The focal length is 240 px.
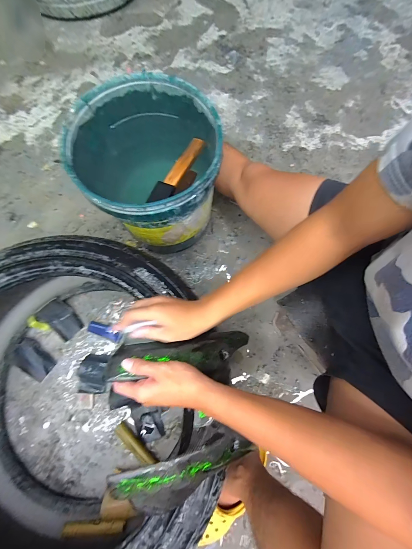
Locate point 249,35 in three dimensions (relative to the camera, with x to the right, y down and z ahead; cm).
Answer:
(17.6, -96.7, 95.3)

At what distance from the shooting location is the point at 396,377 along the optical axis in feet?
0.859

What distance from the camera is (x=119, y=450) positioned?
2.013 feet

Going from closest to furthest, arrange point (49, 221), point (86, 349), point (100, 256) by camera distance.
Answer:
point (100, 256) < point (86, 349) < point (49, 221)

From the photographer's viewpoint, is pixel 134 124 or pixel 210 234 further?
pixel 210 234

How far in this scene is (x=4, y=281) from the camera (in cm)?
47.8

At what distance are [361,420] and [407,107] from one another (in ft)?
3.573

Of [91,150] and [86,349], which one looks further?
[86,349]

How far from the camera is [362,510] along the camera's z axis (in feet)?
0.693

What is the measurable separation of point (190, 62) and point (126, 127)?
23.27 inches

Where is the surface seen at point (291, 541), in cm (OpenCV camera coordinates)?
(10.5, 33.0, 29.1)

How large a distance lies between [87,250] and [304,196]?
0.443m

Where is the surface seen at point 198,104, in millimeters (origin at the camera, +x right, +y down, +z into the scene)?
(-16, -352, 488)

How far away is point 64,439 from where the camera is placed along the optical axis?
62.3 centimetres

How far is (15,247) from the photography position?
486 mm

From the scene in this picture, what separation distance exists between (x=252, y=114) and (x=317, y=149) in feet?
0.853

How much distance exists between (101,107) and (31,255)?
1.150 ft

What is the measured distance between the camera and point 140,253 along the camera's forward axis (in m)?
0.491

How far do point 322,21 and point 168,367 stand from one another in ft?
4.665

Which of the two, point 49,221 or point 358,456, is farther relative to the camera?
point 49,221

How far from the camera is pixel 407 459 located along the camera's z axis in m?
0.213

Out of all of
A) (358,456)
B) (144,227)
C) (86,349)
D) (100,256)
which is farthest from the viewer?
(86,349)

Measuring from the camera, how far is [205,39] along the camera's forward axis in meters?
0.955
